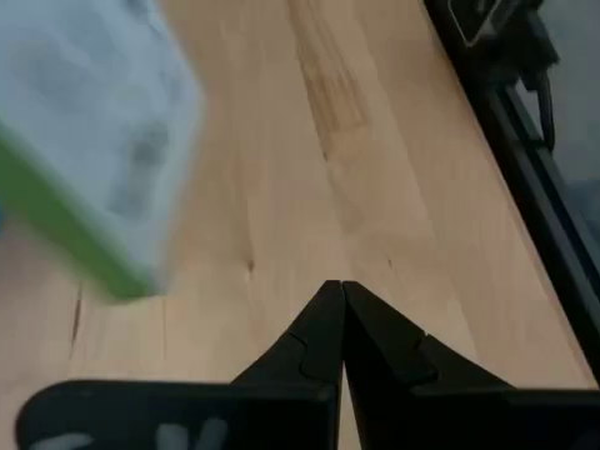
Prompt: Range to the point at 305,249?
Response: 21.1 centimetres

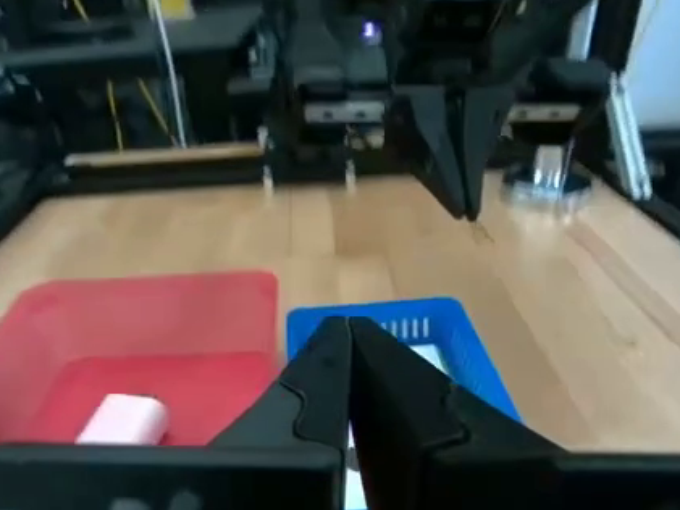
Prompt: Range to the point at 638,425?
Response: 34.1 centimetres

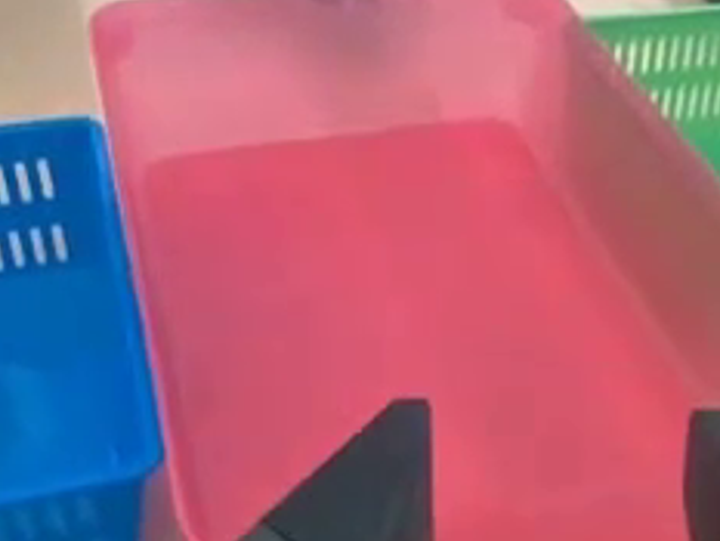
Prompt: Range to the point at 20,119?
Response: 45.1 centimetres

